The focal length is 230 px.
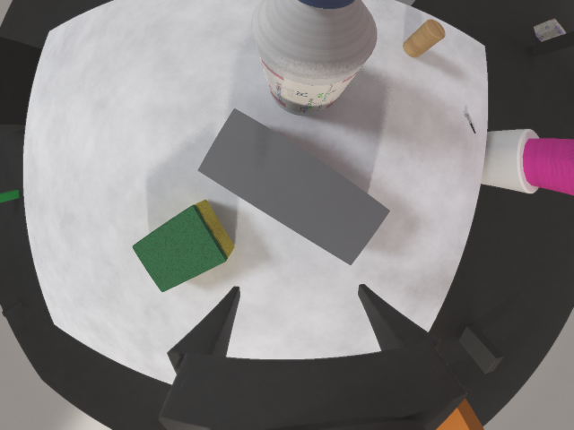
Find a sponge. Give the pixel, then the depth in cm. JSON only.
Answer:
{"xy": [184, 246], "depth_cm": 19.1}

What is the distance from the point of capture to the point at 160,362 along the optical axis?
27.6 cm

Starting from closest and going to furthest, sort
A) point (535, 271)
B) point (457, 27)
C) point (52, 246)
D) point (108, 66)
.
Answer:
point (108, 66)
point (52, 246)
point (457, 27)
point (535, 271)

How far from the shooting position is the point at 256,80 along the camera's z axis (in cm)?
19.0

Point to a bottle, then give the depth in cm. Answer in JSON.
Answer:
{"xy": [311, 49], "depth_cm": 8.4}

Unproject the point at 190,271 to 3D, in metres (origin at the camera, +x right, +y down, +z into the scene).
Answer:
(-0.089, 0.053, 0.197)

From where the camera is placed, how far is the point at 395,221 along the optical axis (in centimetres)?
21.9

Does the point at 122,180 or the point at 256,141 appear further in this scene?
the point at 122,180

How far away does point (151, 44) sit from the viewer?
17.7 centimetres

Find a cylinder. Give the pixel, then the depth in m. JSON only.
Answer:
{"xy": [423, 38], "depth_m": 0.139}

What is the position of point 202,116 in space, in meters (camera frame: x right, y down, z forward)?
(-0.082, -0.096, 0.198)

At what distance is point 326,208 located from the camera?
15.9 centimetres

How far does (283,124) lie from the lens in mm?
200

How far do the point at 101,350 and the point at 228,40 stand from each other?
1.757ft

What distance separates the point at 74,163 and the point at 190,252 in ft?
0.721

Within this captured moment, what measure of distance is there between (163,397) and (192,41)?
2.311m

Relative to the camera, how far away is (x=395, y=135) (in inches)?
7.86

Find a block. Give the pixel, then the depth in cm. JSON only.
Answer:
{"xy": [292, 186], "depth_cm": 15.6}

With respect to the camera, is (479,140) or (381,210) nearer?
(381,210)

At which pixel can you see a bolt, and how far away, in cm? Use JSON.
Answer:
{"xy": [467, 116], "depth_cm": 18.7}

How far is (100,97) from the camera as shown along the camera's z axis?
0.621 feet

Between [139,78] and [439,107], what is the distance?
1.081 feet
